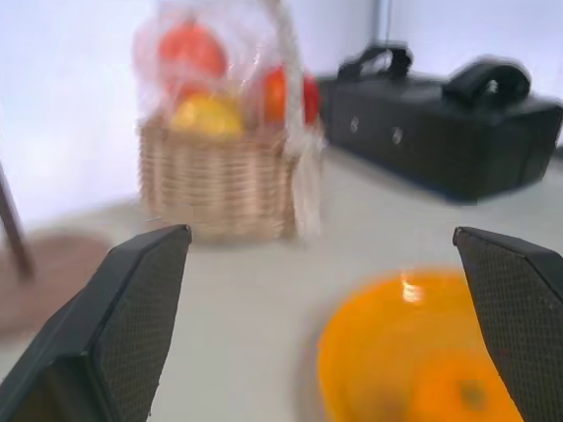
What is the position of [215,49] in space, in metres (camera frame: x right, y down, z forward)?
(-0.060, -0.148, 0.355)

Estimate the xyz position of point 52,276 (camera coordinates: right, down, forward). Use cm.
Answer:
(-19.9, 5.7, 34.0)

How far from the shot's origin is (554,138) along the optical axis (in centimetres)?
50.1

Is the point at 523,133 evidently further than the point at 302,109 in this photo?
Yes

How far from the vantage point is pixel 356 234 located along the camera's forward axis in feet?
1.360

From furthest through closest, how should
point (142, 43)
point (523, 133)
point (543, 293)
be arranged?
point (523, 133)
point (142, 43)
point (543, 293)

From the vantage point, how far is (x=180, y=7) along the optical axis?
1.226 ft

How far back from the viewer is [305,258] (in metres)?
0.373

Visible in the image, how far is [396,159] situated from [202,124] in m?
0.296

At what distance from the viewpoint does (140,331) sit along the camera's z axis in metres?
0.071

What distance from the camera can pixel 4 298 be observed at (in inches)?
12.44

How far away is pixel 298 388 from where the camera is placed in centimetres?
24.3

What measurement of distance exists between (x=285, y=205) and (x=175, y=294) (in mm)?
294

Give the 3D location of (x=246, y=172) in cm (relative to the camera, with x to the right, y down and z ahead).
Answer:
(-3.2, -3.6, 35.8)

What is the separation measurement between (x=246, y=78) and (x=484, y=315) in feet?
0.999

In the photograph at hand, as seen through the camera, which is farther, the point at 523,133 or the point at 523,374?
the point at 523,133

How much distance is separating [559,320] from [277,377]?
0.214m

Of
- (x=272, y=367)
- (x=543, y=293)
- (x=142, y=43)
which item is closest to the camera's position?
(x=543, y=293)

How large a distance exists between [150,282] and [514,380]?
0.075 metres

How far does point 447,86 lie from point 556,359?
0.480 meters

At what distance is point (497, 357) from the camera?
0.273 ft

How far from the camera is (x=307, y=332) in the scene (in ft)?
0.939

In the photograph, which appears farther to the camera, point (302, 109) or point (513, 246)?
point (302, 109)
